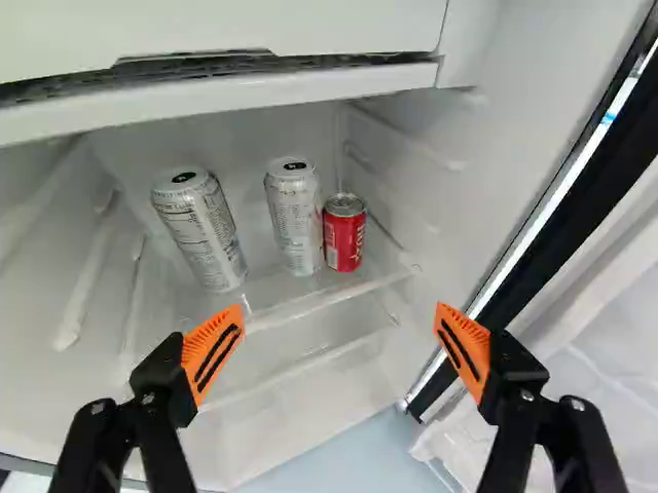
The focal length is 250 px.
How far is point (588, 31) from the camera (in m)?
0.138
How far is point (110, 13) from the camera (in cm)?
10.5
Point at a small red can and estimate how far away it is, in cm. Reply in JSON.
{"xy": [343, 215], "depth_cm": 30.0}
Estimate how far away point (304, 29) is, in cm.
14.1
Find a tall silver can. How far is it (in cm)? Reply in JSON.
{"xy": [188, 199], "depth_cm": 23.8}
